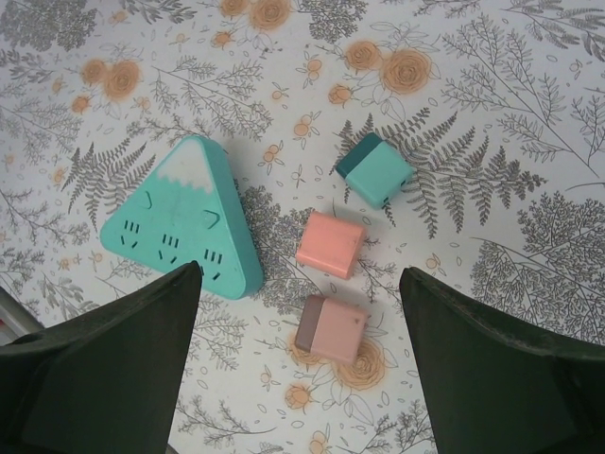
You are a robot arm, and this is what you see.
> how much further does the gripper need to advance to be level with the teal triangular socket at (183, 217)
roughly 11.5cm
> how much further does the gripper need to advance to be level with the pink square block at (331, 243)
roughly 8.5cm
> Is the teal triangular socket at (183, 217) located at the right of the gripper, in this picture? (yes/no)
no
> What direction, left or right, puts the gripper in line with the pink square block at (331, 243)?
right
